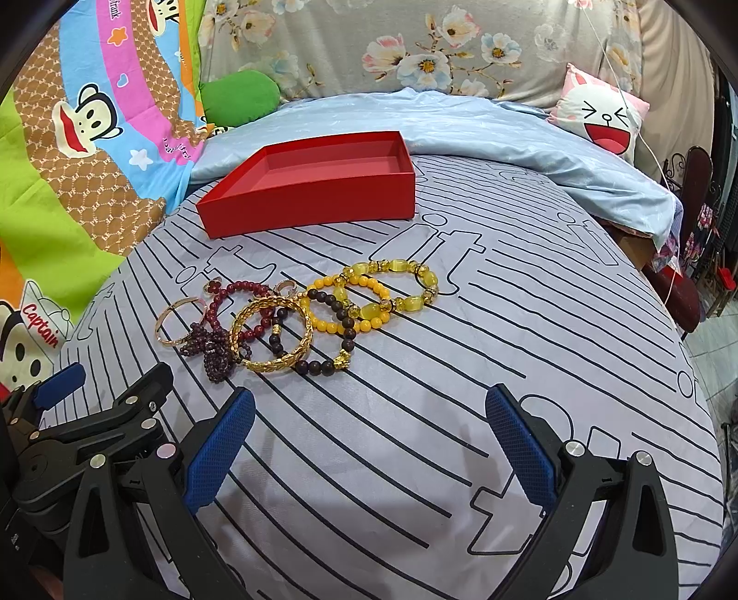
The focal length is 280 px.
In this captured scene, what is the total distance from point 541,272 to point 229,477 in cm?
26.9

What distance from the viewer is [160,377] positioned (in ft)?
0.407

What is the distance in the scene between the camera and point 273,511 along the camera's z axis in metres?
0.108

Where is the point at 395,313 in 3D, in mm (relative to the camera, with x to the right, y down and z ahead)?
(17, 2, 195)

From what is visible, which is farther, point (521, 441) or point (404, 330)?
point (404, 330)

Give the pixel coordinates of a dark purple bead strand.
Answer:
[210, 346]

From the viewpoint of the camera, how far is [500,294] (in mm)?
198

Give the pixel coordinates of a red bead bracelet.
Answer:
(245,287)

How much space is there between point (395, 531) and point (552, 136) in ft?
2.903

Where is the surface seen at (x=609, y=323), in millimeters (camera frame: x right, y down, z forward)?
(189, 10, 167)

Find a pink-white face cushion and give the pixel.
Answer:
[600,111]

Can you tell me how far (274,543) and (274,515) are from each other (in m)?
0.015

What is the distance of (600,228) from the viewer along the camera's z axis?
270 mm

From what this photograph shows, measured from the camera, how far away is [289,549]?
3.70 inches

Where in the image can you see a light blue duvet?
(531, 139)

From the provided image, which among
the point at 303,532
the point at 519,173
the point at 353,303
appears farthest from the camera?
the point at 519,173

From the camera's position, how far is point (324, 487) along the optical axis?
0.119 metres

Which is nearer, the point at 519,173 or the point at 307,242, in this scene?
the point at 307,242

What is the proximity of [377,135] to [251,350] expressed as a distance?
0.399 metres

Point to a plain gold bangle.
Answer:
(171,343)

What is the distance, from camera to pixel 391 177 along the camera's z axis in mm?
242

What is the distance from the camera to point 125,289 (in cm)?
24.7

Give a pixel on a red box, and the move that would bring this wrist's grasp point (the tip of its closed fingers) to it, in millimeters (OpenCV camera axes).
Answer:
[314,203], offset (-56, -142, 135)
